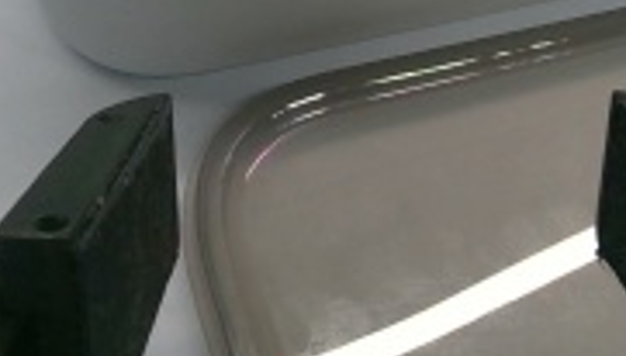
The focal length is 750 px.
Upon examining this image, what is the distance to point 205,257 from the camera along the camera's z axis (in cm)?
15.0

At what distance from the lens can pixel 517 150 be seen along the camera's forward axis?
0.17 m

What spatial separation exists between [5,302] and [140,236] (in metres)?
0.02

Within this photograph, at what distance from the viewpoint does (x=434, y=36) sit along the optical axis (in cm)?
18.5

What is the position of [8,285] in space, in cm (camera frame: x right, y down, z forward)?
(-2.6, 0.9, 6.6)

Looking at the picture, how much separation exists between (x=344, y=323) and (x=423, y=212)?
0.03 metres

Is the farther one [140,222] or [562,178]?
[562,178]

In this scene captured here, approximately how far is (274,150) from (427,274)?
0.04m

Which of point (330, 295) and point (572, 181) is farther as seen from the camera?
point (572, 181)

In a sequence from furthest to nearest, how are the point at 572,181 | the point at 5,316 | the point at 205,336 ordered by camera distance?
the point at 572,181, the point at 205,336, the point at 5,316

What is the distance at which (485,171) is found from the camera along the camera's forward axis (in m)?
0.17

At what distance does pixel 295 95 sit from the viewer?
0.17 m

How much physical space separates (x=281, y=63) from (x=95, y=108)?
0.04 metres

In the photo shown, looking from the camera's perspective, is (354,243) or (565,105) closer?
(354,243)

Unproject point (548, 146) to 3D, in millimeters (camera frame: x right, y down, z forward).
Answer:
(54, -7, 174)

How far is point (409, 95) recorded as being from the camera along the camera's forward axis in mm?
177

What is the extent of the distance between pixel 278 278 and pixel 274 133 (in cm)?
3.4

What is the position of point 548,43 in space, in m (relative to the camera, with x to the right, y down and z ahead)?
(0.060, -0.035, 0.190)

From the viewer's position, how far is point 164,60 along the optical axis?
0.537 ft

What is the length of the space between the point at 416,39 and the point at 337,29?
0.02 meters

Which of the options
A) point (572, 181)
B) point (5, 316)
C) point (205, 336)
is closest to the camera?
point (5, 316)

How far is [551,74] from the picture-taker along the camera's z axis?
0.19m

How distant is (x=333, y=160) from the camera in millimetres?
166
